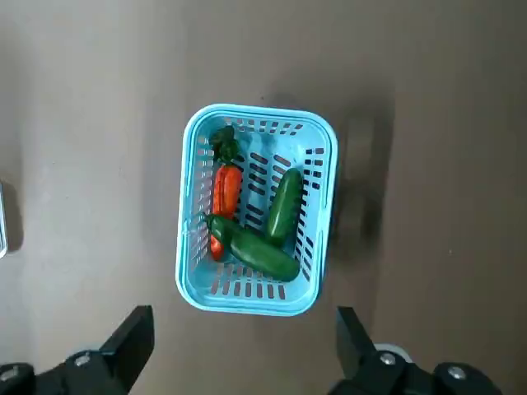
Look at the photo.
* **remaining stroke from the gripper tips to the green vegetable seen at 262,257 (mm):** 338
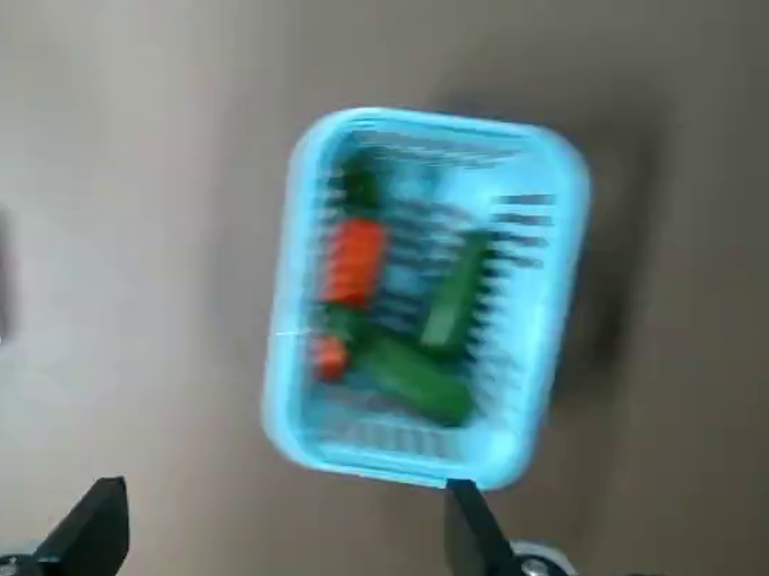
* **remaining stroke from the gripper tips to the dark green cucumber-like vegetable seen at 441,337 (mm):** 354
